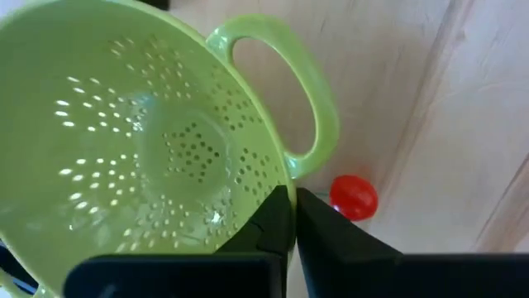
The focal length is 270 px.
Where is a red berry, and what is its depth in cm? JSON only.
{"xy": [354, 196], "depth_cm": 13.4}
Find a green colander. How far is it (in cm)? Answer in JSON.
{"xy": [140, 141], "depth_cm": 15.3}
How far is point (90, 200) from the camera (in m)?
0.15
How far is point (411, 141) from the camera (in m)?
0.14
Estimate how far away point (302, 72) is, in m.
0.08
